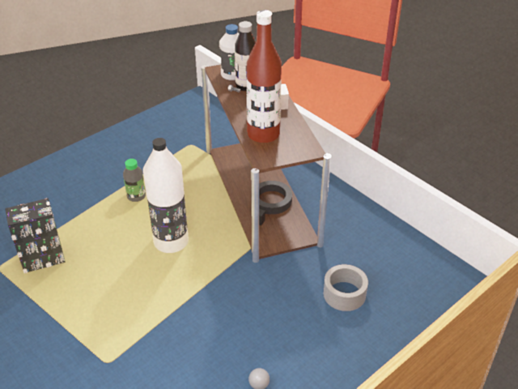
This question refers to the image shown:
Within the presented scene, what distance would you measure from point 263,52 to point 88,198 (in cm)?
70.1

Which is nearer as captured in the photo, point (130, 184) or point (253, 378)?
point (253, 378)

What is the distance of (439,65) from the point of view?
145.66 inches

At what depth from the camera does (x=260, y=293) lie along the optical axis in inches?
63.47

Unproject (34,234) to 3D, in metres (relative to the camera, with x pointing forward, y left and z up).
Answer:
(1.593, 0.519, -0.093)

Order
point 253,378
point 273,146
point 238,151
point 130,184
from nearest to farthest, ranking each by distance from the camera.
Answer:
1. point 253,378
2. point 273,146
3. point 130,184
4. point 238,151

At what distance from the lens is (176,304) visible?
1585 millimetres

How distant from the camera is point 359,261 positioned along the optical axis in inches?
66.48

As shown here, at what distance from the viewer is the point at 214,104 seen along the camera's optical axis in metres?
2.197

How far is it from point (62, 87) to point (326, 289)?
7.900ft

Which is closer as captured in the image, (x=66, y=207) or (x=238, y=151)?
(x=66, y=207)

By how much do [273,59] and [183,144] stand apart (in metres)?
0.653

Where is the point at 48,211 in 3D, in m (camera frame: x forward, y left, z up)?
(1.582, 0.484, -0.038)

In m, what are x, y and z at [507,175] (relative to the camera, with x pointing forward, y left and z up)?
(3.014, -1.084, 0.083)

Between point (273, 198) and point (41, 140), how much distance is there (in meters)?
1.736

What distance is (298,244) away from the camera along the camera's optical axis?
1.719 meters

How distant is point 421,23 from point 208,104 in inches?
99.39

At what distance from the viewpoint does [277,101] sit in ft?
4.984

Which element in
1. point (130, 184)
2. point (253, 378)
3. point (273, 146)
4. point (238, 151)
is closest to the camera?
point (253, 378)

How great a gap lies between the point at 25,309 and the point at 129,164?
1.462 feet

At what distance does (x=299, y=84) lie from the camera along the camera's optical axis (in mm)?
2715

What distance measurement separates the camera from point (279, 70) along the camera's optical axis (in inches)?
57.99
